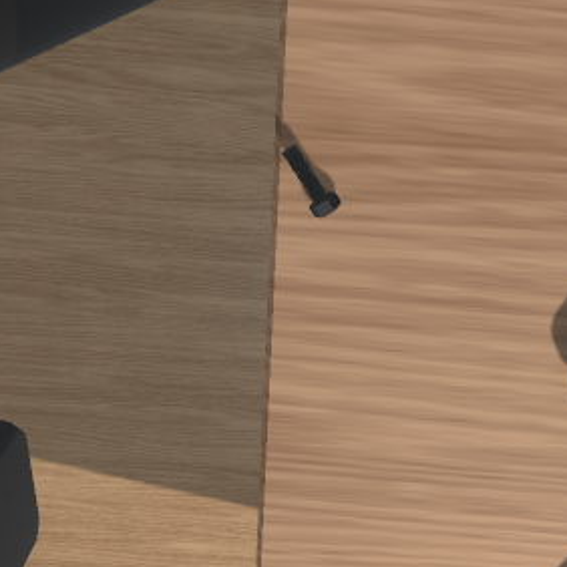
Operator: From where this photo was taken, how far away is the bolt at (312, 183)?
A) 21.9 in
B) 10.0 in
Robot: B
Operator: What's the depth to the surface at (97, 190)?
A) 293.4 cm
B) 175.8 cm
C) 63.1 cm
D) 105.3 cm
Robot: D
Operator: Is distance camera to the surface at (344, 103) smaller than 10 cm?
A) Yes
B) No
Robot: B
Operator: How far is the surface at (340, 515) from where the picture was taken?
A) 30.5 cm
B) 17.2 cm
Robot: A
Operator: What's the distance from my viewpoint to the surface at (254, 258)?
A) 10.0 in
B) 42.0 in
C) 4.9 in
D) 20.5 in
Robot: B
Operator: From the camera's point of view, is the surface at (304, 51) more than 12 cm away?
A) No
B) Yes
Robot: B
